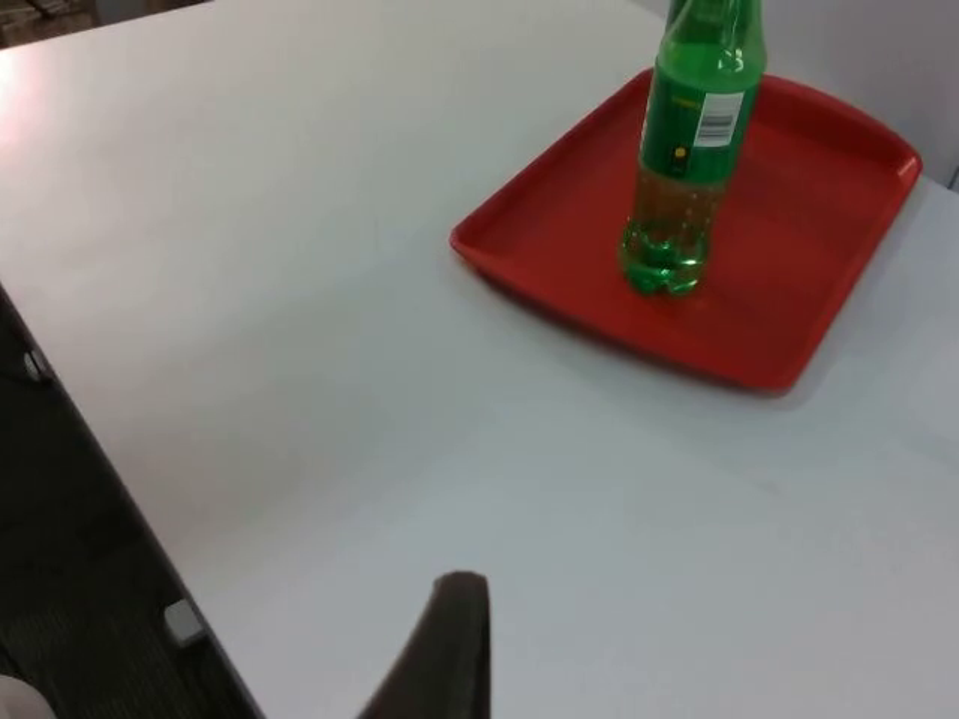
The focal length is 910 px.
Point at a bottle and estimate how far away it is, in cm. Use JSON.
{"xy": [711, 60], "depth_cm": 52.0}
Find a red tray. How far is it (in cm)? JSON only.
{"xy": [824, 180], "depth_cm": 74.3}
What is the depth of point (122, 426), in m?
0.532
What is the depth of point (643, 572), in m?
0.470
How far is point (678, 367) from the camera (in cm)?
58.1
